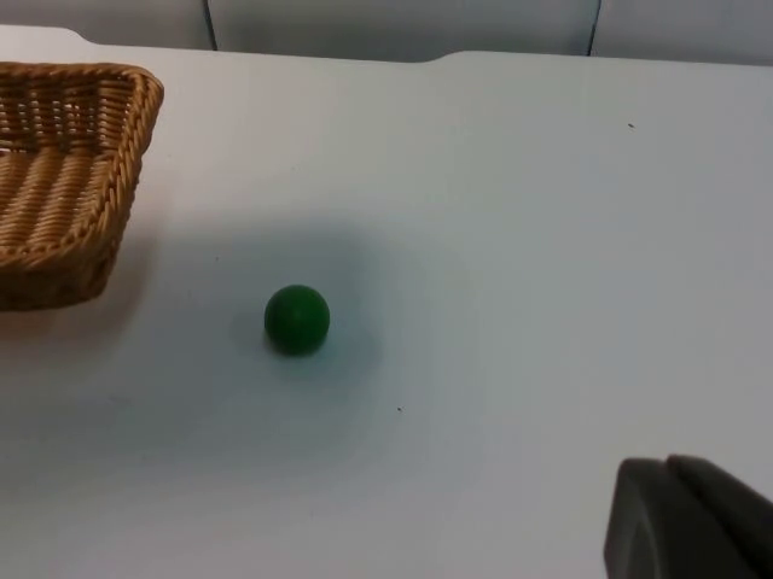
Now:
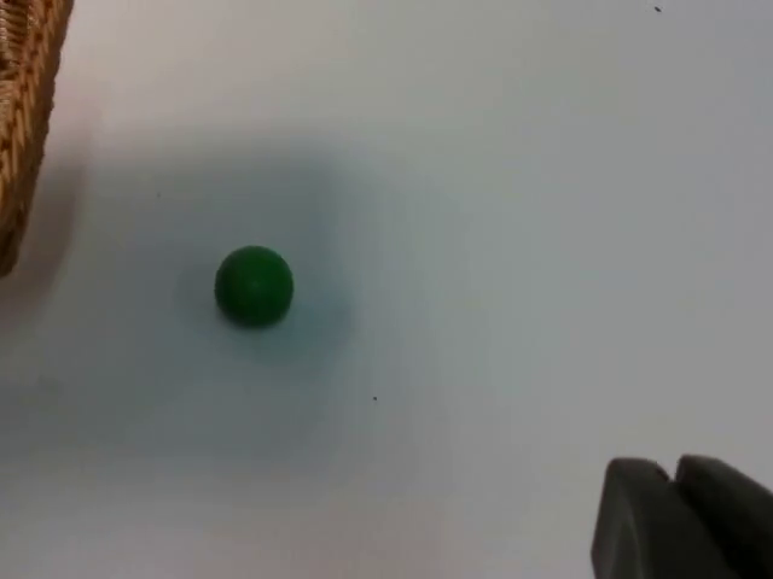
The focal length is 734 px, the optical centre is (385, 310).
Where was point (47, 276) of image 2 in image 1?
[122, 318]
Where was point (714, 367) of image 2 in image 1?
[695, 386]
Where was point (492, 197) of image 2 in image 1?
[496, 259]
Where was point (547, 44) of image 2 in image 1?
[539, 151]
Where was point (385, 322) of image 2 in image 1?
[408, 351]
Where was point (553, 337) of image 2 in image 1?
[553, 362]
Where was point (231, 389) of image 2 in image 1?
[275, 402]
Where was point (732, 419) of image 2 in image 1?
[714, 426]
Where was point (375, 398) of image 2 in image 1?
[399, 409]
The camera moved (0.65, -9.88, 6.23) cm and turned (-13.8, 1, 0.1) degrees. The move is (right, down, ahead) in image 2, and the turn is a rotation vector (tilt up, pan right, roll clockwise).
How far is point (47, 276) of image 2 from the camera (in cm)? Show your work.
Same point in image 1: (122, 318)
Lens distortion: small
Corrected for the turn = (122, 318) rotated by (13.8, -1, -0.1) degrees = (100, 138)
Shift in y = 138 − 276 = -138 px
Pixels from centre = 138 − 310 = -172 px
Depth = (focal length × move down − pixels from centre × move ahead) / shift = (734 × (-9.88) − (-172) × 6.23) / (-138) = (-7251.92 − (-1071.56)) / (-138) = -6180.36 / (-138) = 44.8 cm
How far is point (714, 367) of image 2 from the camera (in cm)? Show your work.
Same point in image 1: (695, 386)
Lens distortion: small
Corrected for the turn = (695, 386) rotated by (13.8, -1, -0.1) degrees = (681, 208)
Shift in y = 208 − 367 = -159 px
Pixels from centre = 208 − 310 = -102 px
Depth = (focal length × move down − pixels from centre × move ahead) / shift = (734 × (-9.88) − (-102) × 6.23) / (-159) = (-7251.92 − (-635.46)) / (-159) = -6616.46 / (-159) = 41.6 cm
